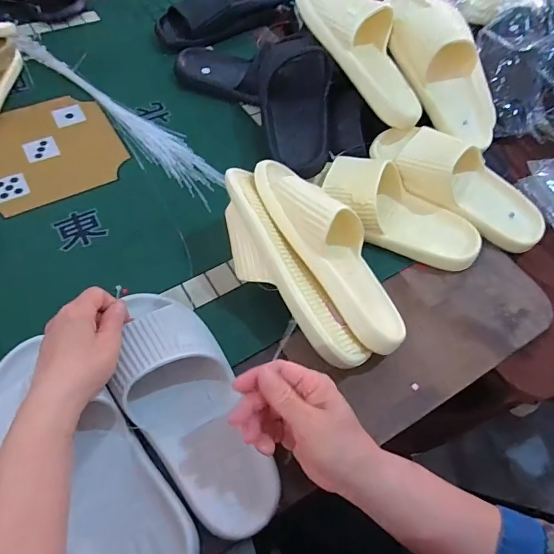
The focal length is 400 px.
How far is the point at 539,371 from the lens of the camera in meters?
0.47

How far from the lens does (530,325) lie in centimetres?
47.5

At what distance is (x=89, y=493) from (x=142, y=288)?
0.22 metres

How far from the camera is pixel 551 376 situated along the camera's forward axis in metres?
0.47

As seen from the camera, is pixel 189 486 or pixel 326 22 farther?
pixel 326 22

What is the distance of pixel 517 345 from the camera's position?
0.46 m

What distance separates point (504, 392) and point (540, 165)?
0.35 m

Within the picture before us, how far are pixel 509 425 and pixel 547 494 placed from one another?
0.21 meters

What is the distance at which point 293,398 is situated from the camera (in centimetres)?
31.3

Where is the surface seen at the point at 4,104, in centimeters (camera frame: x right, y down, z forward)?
(-44.3, -28.0, 65.0)

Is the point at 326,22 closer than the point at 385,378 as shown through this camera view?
No

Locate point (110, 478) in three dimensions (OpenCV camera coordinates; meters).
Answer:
(-0.143, 0.174, 0.351)

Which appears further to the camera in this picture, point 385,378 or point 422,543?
point 385,378

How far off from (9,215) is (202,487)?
0.42m

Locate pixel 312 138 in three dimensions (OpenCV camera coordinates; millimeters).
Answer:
(48, -190, 548)

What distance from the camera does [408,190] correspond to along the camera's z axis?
0.53m

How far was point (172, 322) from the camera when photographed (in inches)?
16.01

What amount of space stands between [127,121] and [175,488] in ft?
1.74

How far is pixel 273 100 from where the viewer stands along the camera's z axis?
1.874 feet

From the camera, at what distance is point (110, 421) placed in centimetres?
38.4

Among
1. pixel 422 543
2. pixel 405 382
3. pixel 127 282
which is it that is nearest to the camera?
pixel 422 543

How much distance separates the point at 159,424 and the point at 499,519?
0.956 ft

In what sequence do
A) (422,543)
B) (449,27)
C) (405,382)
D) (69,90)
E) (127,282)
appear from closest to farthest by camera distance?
(422,543)
(405,382)
(127,282)
(449,27)
(69,90)
